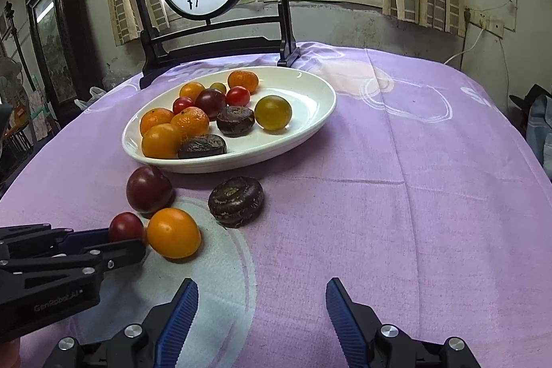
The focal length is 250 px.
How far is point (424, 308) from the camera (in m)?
0.122
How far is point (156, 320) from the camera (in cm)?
8.2
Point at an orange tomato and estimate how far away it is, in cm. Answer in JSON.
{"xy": [160, 115], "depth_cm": 24.1}
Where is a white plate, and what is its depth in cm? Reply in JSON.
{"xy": [311, 97], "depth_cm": 28.1}
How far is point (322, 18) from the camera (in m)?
0.755
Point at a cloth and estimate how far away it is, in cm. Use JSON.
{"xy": [418, 197], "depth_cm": 17.8}
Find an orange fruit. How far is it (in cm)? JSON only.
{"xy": [173, 234], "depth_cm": 15.5}
